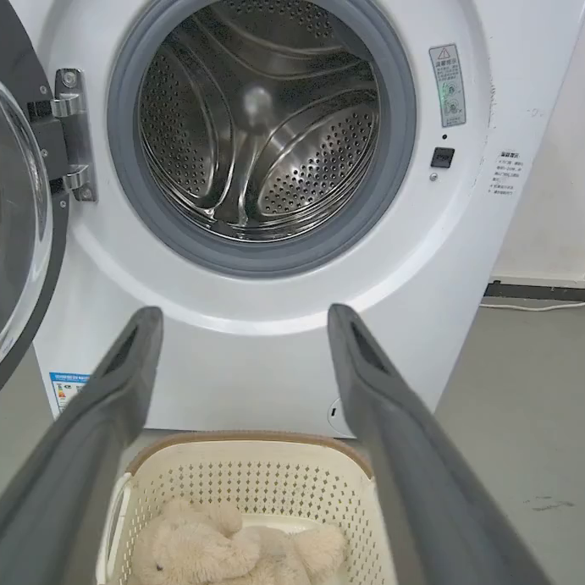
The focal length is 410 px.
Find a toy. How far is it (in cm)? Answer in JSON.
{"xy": [208, 565], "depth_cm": 40.9}
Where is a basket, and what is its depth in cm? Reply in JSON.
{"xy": [295, 479], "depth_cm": 54.2}
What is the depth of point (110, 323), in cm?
55.3
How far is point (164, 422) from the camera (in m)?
0.655
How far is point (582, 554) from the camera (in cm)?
55.4
